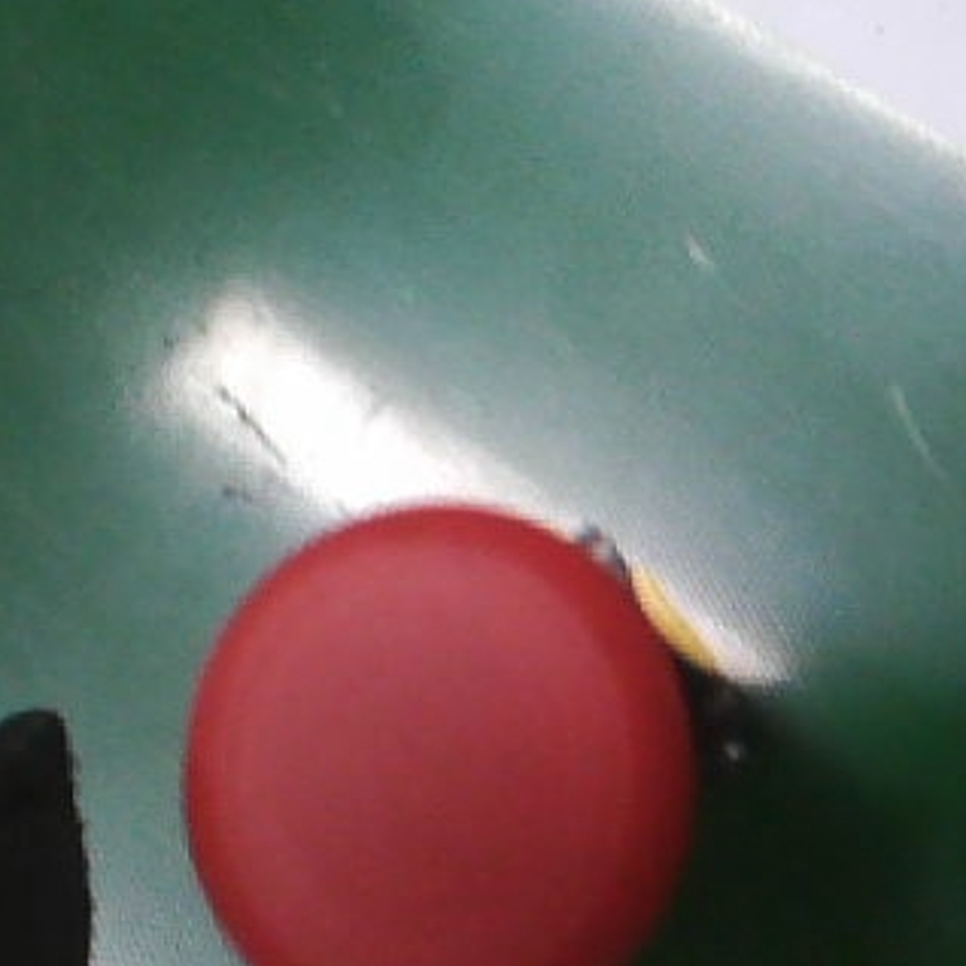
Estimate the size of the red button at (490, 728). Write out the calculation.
Physical size ~ 3.4 cm
Edge pixels: (254, 965), (628, 591)
Size in the image = sqrt((628 - 254)**2 + (965 - 591)**2) = 529 px
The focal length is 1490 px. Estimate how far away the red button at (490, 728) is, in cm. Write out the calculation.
Distance = focal length * physical size / size in the image = 1490 * 3.4 / 529 = 9.6 cm
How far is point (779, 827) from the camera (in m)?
0.174
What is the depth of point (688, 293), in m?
0.189
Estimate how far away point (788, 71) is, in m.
0.193
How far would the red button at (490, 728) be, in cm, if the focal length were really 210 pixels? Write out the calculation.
Distance = focal length * physical size / size in the image = 210 * 3.4 / 529 = 1.3 cm
